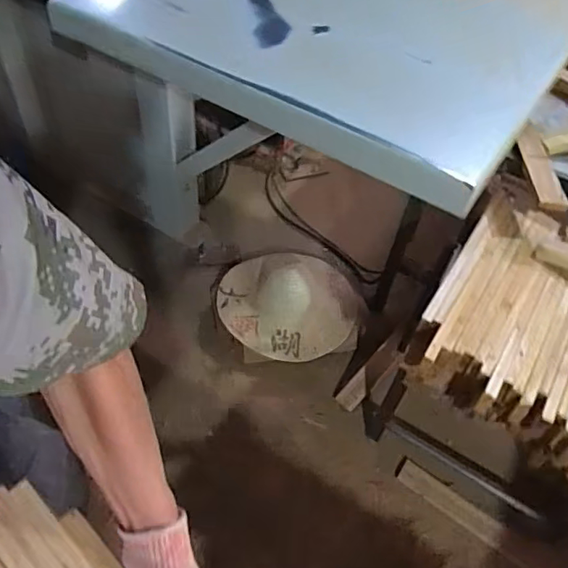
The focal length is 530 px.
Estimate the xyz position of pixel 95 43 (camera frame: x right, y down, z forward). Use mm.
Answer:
(-347, -444, 988)

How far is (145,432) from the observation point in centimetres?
46.8

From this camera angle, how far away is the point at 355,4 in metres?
1.165

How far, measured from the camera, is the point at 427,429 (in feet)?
4.842

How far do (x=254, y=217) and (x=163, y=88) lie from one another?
0.679 metres

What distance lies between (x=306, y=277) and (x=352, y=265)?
291mm

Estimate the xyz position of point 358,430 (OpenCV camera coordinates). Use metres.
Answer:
(0.205, 0.401, 1.461)

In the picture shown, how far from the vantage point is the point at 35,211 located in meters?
0.298

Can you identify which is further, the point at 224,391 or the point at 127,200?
the point at 127,200

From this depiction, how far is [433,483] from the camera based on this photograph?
4.546ft

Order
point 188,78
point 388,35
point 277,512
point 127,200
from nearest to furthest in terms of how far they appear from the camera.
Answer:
1. point 188,78
2. point 388,35
3. point 277,512
4. point 127,200

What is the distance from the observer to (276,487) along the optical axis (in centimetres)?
137.3

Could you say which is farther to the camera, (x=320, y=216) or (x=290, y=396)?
(x=320, y=216)

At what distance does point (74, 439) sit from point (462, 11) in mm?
1114

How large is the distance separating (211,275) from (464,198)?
3.736 ft

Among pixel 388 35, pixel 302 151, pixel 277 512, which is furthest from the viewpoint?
pixel 302 151

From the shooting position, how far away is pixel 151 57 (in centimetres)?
92.7

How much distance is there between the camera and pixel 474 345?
0.945m

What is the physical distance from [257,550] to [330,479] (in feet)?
0.825

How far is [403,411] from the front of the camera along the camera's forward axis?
1.482 meters

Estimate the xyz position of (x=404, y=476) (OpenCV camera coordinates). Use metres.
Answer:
(0.312, 0.498, 1.385)

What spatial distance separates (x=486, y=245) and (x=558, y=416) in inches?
15.00
